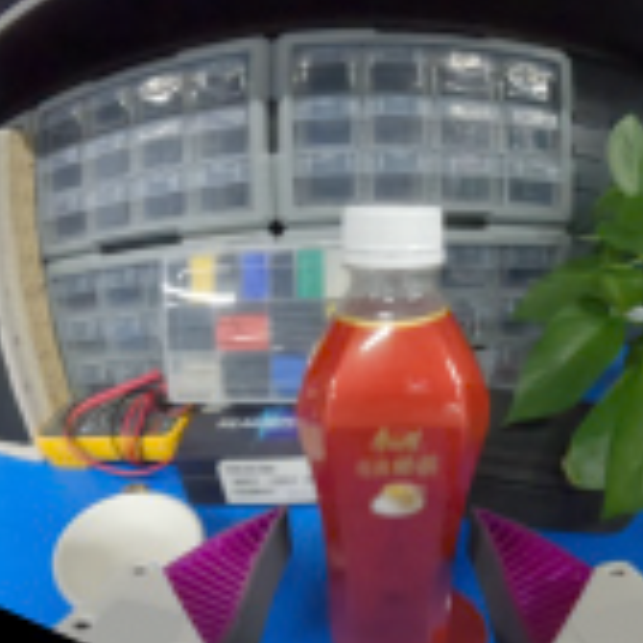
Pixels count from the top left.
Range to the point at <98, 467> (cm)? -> 34.2 centimetres
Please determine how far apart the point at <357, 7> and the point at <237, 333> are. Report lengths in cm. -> 38.5 centimetres
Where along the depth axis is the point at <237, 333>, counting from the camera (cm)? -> 34.6 centimetres
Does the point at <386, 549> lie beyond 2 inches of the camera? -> Yes
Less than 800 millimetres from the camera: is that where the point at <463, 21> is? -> Yes
